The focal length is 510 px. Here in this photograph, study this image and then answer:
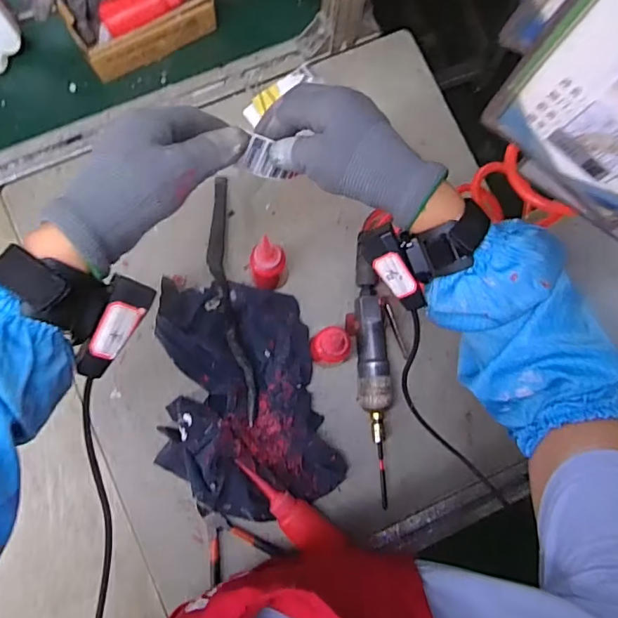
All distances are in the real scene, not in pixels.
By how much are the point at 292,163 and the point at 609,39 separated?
0.763ft

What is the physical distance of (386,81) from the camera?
2.252ft

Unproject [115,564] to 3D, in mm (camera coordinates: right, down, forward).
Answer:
(-230, 304, 599)

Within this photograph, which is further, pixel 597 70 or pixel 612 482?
pixel 612 482

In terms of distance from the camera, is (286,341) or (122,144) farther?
(286,341)

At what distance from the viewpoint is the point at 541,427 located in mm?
358

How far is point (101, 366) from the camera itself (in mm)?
339

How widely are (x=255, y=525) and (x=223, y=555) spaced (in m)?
0.059

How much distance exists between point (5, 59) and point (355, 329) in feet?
1.900

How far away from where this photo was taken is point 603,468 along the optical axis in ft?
0.960

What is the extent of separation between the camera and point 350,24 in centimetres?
66.2

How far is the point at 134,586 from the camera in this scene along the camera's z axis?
597mm

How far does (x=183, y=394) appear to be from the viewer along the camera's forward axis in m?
0.628

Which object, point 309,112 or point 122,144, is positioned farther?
point 309,112

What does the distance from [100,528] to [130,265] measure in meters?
0.326

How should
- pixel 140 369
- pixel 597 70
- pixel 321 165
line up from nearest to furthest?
pixel 597 70 < pixel 321 165 < pixel 140 369

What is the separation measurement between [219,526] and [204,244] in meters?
0.351

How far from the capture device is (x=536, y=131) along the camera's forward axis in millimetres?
214

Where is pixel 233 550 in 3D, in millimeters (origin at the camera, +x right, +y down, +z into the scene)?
(-93, 298, 621)

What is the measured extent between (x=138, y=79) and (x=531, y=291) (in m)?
0.595

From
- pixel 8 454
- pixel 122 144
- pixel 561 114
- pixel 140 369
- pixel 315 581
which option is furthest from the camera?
pixel 140 369

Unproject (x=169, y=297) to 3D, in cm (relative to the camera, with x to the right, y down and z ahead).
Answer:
(-17.3, -1.4, 62.6)

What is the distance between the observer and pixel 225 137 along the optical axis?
34.0 cm
